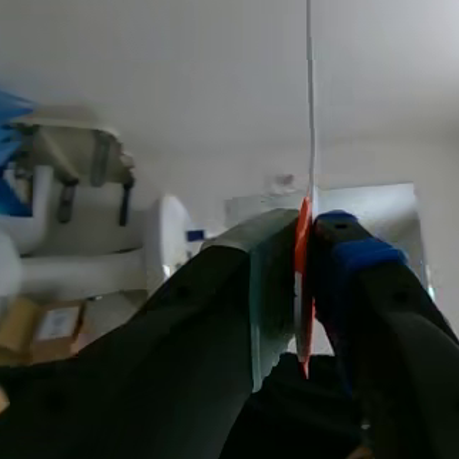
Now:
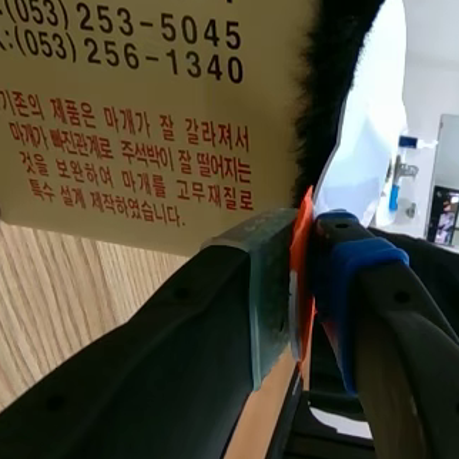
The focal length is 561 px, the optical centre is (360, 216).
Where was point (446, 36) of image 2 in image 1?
[205, 126]
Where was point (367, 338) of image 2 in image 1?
on the gripper
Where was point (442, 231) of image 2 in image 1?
hidden
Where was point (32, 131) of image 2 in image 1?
out of view
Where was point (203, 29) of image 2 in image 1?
out of view
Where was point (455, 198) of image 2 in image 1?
hidden
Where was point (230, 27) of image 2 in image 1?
out of view
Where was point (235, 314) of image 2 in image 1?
on the gripper
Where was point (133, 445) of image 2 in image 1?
on the gripper
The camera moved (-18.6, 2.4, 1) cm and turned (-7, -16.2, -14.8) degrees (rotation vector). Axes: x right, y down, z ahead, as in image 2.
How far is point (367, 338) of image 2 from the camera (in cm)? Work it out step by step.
Same point in image 1: it moves with the camera, so can't triangulate
Estimated depth: about 9.4 cm
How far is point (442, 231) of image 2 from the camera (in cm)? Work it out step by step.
Same point in image 1: hidden, so can't triangulate
Estimated depth: about 261.4 cm
